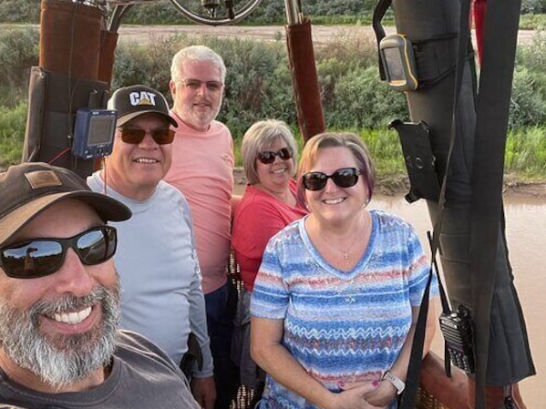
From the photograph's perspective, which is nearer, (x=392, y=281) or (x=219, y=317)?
(x=392, y=281)

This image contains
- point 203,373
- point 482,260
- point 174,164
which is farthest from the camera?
point 174,164

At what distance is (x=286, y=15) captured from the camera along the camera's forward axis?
2424mm

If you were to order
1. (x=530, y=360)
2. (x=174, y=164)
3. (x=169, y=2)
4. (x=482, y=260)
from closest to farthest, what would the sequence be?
1. (x=482, y=260)
2. (x=530, y=360)
3. (x=169, y=2)
4. (x=174, y=164)

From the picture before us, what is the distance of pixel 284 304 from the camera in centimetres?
166

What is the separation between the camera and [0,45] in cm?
1267

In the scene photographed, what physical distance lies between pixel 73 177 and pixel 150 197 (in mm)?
668

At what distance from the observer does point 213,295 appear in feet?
7.29

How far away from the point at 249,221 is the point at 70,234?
988 mm

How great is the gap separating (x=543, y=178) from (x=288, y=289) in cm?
565

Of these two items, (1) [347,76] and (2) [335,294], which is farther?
(1) [347,76]

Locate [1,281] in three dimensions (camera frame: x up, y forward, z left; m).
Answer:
(-0.13, 1.03, 0.45)

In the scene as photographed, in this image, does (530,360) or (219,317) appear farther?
(219,317)

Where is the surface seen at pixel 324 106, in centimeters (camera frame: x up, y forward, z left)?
(157, 1012, -82)

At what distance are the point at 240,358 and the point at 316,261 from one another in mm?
679

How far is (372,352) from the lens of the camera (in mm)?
1639

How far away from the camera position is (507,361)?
1.09m

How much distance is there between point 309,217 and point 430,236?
27.3 inches

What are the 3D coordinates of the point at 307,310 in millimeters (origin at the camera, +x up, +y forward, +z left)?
(-269, 1624, -87)

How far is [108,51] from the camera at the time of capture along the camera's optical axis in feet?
7.11

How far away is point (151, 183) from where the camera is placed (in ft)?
5.83

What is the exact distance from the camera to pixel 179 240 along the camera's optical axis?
5.94 feet

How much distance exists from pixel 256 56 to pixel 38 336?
32.5 ft
